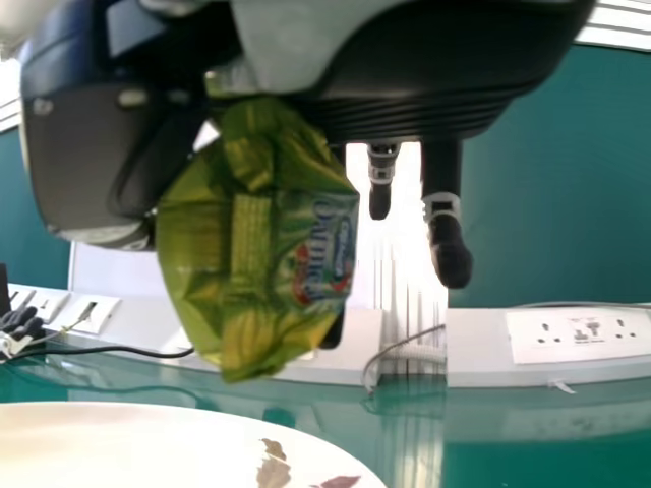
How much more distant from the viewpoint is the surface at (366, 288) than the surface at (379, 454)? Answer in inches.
The surface at (366, 288) sits 11.2 inches further back.
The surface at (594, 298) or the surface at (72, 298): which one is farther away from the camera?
I think the surface at (72, 298).
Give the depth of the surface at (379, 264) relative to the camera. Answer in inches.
24.0 inches from the camera.
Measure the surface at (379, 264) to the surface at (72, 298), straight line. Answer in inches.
Just about 24.9 inches.
